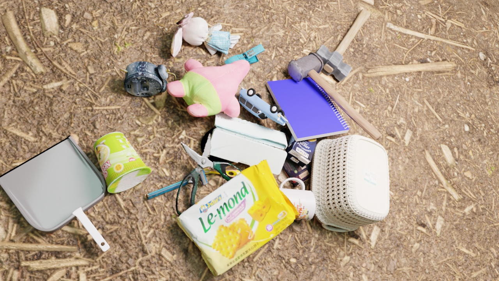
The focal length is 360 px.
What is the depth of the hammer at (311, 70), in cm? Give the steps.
Edges: (288, 65), (381, 135)
Actual size parallel to the image plane ≈ 32.4 cm
Apparent size = √((381 − 288)² + (135 − 65)²) = 116 px
Depth = focal length × actual size ÷ apparent size = 360 × 32.4 ÷ 116 = 100.6 cm
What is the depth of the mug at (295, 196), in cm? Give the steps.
Edges: (288, 178), (312, 218)
Actual size parallel to the image plane ≈ 11.7 cm
Apparent size = √((312 − 288)² + (218 − 178)²) = 47 px
Depth = focal length × actual size ÷ apparent size = 360 × 11.7 ÷ 47 = 89.6 cm
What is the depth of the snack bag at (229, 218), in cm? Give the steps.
Edges: (190, 239), (276, 180)
Actual size parallel to the image plane ≈ 23.6 cm
Apparent size = √((276 − 190)² + (239 − 180)²) = 104 px
Depth = focal length × actual size ÷ apparent size = 360 × 23.6 ÷ 104 = 81.7 cm
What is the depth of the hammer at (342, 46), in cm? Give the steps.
Edges: (365, 9), (333, 83)
Actual size parallel to the image plane ≈ 26.4 cm
Apparent size = √((365 − 333)² + (83 − 9)²) = 81 px
Depth = focal length × actual size ÷ apparent size = 360 × 26.4 ÷ 81 = 117.3 cm
